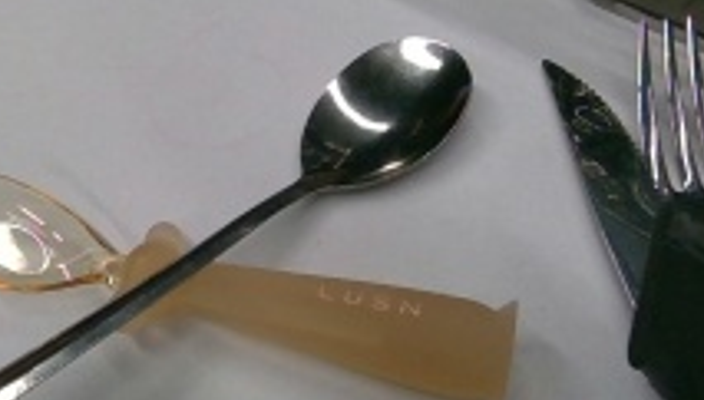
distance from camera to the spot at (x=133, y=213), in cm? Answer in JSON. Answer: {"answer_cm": 16.9}
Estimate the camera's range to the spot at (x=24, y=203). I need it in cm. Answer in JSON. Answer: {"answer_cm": 17.0}
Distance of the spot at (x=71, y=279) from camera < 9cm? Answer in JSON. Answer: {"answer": false}
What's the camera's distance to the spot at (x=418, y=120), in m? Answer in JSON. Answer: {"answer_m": 0.179}
